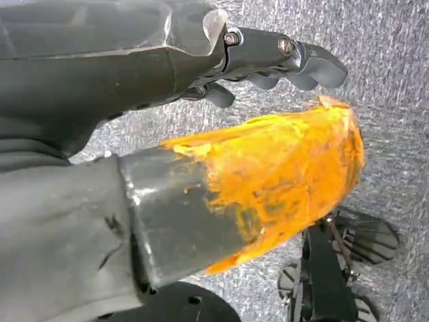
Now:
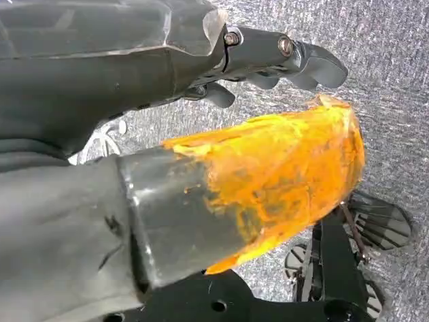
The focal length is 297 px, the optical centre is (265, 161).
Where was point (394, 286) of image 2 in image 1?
[387, 300]
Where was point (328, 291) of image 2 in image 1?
[317, 309]
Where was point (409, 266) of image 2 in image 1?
[400, 278]
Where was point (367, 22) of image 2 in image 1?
[340, 46]
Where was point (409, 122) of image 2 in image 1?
[387, 138]
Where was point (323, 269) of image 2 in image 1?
[313, 288]
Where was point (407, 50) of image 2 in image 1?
[380, 71]
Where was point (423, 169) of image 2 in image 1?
[405, 182]
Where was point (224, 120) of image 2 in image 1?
hidden
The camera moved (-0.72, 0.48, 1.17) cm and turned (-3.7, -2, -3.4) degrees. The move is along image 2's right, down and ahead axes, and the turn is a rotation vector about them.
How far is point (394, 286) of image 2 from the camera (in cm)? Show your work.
In image 1: (387, 300)
Lens distortion: small
With the camera's turn undone = (387, 300) rotated by (3.7, 2, 3.4) degrees = (388, 286)
Shift in x = 388 - 394 = -6 px, too small to triangulate
Depth by eye ≈ 54.6 cm
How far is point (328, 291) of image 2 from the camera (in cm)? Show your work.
In image 1: (317, 309)
Lens distortion: small
With the camera's turn undone = (317, 309) rotated by (3.7, 2, 3.4) degrees = (318, 290)
Shift in x = 318 - 328 = -10 px
Pixels from centre = 318 - 265 = 53 px
Depth = (focal length * move right - pixels from centre * move ahead) / shift = (297 * (-0.72) - 53 * 1.17) / (-10) = (-213.84 - 62.01) / (-10) = -275.85 / (-10) = 27.6 cm
